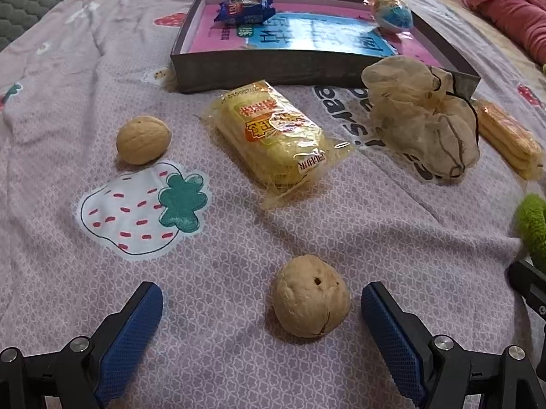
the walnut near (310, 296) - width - 3.2 cm
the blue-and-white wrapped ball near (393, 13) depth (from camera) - 25.9 cm
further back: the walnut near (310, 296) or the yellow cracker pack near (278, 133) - The yellow cracker pack
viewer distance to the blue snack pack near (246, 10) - 26.7 cm
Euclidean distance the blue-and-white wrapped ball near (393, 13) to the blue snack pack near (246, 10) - 18.0 cm
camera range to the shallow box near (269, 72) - 20.9 cm
